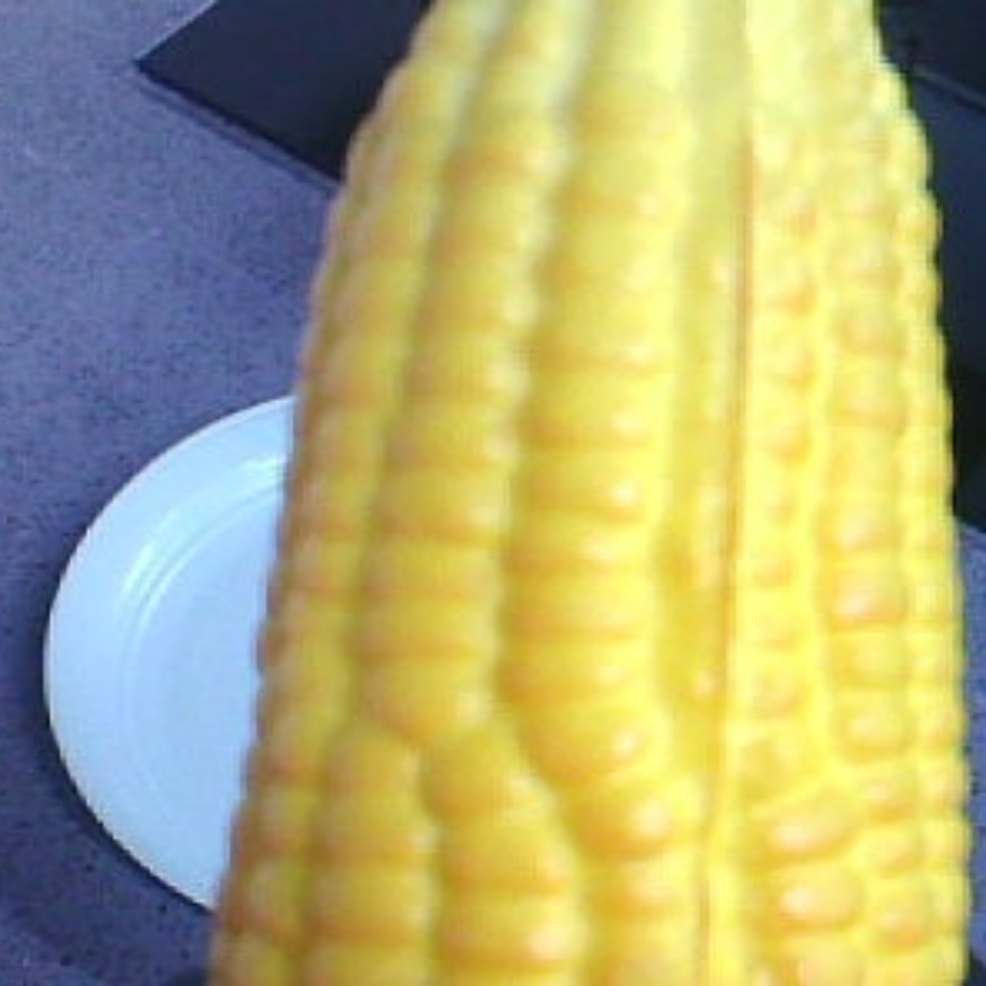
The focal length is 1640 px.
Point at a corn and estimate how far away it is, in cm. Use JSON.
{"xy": [597, 904], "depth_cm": 8.4}
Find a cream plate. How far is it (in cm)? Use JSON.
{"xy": [151, 627], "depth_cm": 50.5}
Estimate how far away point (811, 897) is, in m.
0.089
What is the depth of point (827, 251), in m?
0.092
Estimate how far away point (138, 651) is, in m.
0.498
